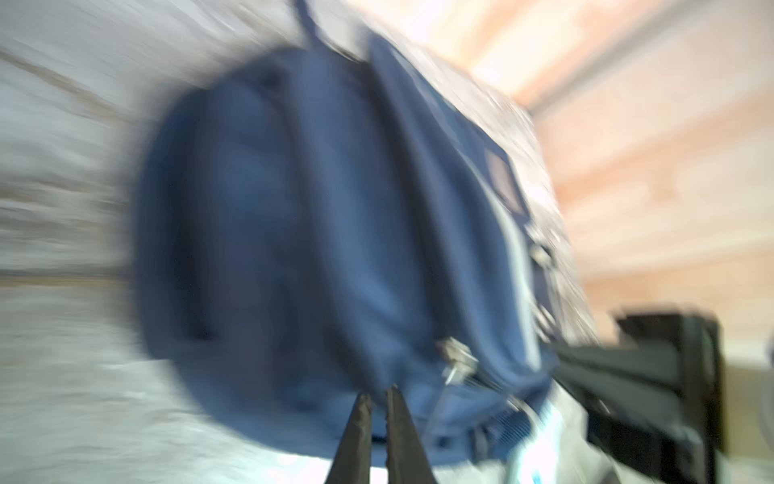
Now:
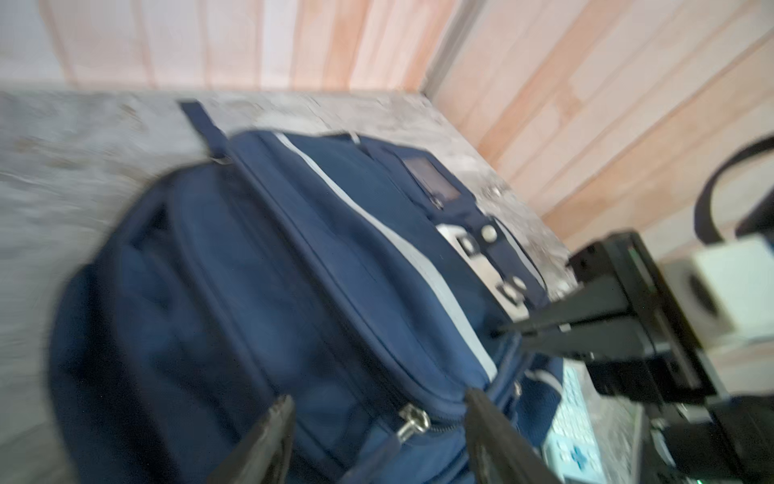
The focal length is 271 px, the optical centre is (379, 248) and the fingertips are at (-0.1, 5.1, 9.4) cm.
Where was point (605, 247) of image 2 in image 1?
[684, 321]
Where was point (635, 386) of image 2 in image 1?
[631, 452]
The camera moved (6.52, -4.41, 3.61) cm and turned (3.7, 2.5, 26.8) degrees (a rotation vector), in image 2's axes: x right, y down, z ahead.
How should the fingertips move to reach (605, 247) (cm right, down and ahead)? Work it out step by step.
Same point in image 1: (684, 321)
Lens distortion: small, but non-square pixels can throw off triangulation
Depth by eye: about 17.9 cm
Right of the camera = (x - centre x) * depth / focal length = (605 - 379) * 17.9 / 271 = 14.9 cm
Down from the camera = (y - centre y) * depth / focal length = (247 - 248) * 17.9 / 271 = -0.1 cm
From the fingertips = (right, down, depth) - fingertips = (14.9, -0.1, 17.9) - (-0.1, 5.1, 9.4) = (15.0, -5.2, 8.5) cm
Is that point where the fingertips would close? no
